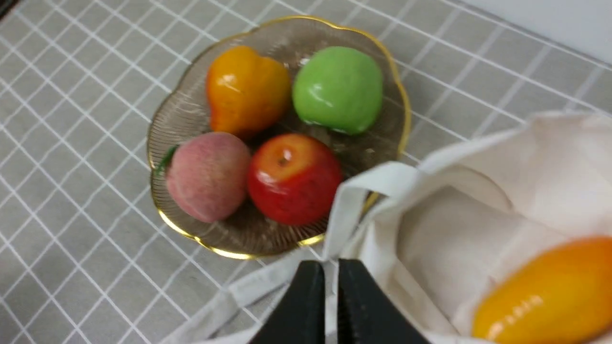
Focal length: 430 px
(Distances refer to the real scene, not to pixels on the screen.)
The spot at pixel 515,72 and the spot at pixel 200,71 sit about 306 mm from each other.
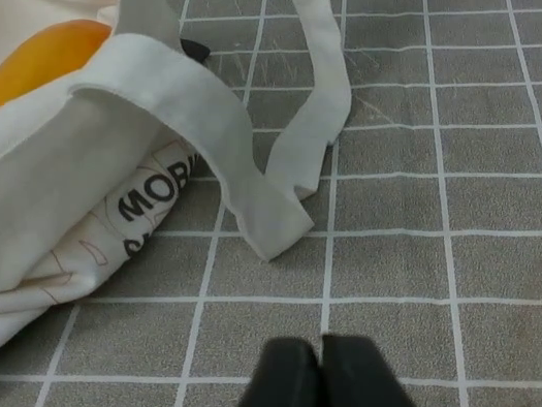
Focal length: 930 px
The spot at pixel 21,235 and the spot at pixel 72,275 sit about 26 mm from each other.
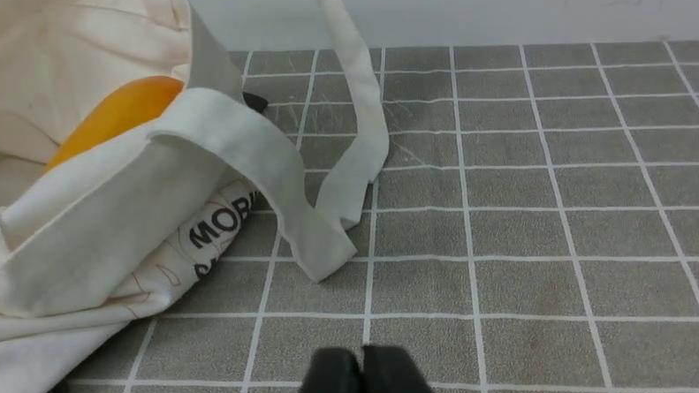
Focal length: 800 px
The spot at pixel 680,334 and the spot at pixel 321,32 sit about 346 mm from each other.
